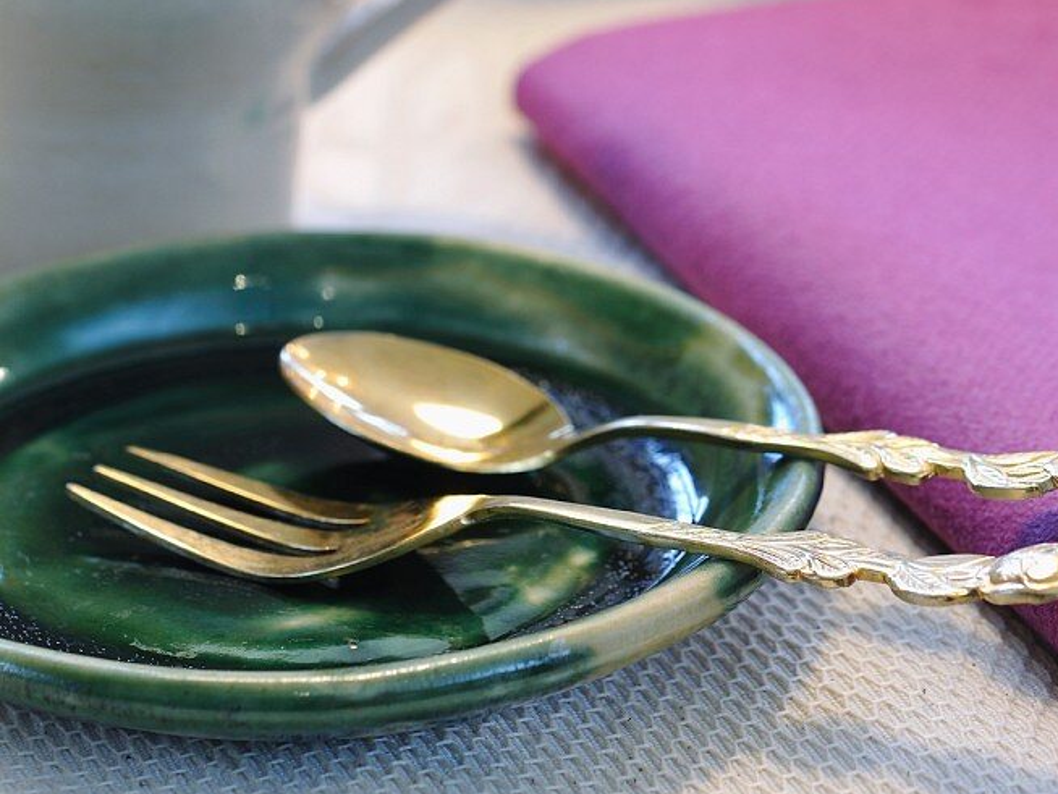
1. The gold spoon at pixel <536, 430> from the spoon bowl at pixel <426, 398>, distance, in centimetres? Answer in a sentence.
The gold spoon at pixel <536, 430> and the spoon bowl at pixel <426, 398> are 1.7 centimetres apart.
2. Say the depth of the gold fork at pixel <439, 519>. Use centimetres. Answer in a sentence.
The distance from the camera to the gold fork at pixel <439, 519> is 44.5 centimetres.
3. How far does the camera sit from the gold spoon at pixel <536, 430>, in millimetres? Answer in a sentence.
Seen from the camera, the gold spoon at pixel <536, 430> lies at a depth of 471 millimetres.
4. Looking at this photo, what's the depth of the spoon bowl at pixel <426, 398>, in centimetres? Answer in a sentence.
Seen from the camera, the spoon bowl at pixel <426, 398> lies at a depth of 47.4 centimetres.
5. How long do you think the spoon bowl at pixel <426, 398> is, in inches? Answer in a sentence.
The estimate for the length of the spoon bowl at pixel <426, 398> is 1.7 inches.
